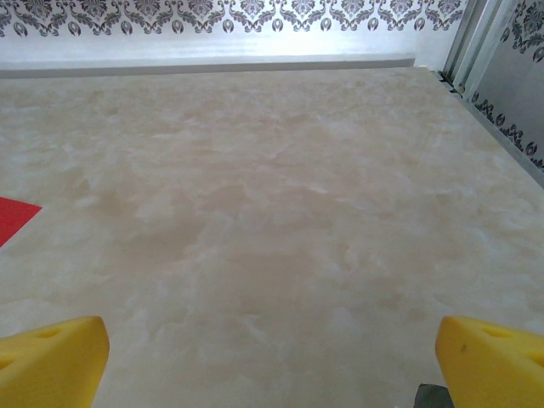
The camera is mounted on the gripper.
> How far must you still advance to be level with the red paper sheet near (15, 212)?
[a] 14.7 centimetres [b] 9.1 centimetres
[a]
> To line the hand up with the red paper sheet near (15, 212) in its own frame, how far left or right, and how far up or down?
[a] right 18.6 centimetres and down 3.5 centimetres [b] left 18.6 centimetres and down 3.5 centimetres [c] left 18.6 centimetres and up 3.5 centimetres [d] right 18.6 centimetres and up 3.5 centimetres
[b]
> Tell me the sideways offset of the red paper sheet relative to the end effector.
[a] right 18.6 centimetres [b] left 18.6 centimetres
[b]
